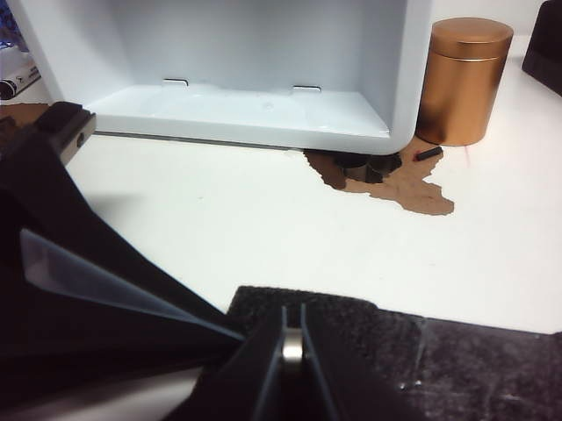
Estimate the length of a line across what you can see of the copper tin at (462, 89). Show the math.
Physical span ≈ 7.4 cm
Edge pixels: (454, 145), (474, 17)
Apparent span = √((474 − 454)² + (145 − 17)²) = 130 px
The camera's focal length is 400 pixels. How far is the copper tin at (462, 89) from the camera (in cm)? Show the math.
Depth = focal length × physical span ÷ apparent span = 400 × 7.4 ÷ 130 = 22.8 cm
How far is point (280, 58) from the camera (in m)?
0.267
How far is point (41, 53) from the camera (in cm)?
25.6
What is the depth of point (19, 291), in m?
0.091
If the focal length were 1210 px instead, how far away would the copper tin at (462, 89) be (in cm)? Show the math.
Depth = focal length × physical span ÷ apparent span = 1210 × 7.4 ÷ 130 = 68.9 cm
